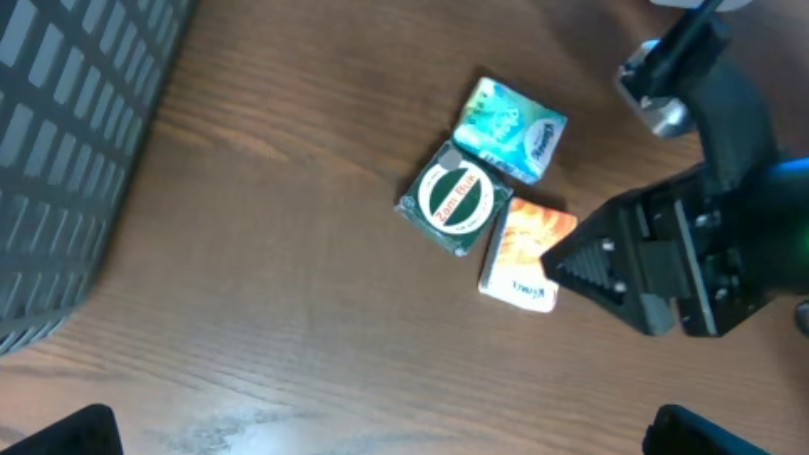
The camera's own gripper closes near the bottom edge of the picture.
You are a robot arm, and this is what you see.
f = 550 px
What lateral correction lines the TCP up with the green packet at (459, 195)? right 59 mm
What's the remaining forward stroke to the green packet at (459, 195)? 306 mm
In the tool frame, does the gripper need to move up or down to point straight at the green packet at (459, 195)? down
